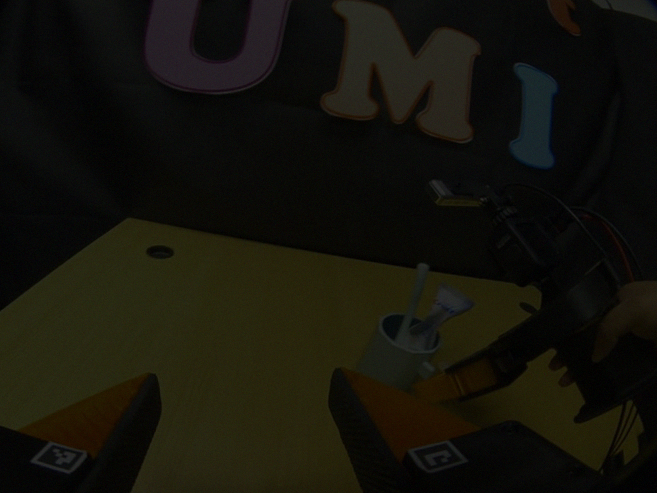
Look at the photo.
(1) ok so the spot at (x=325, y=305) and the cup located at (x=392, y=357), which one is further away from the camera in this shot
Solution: the spot at (x=325, y=305)
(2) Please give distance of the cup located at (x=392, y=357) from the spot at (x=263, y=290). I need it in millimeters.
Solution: 261 millimeters
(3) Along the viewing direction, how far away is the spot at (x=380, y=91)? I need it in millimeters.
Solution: 581 millimeters
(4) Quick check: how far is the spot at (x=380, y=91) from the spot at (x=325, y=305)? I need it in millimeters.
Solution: 463 millimeters
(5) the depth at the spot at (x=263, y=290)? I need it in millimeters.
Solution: 521 millimeters
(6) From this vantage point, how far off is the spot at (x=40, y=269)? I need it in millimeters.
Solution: 558 millimeters
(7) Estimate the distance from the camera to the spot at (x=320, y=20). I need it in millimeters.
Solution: 493 millimeters
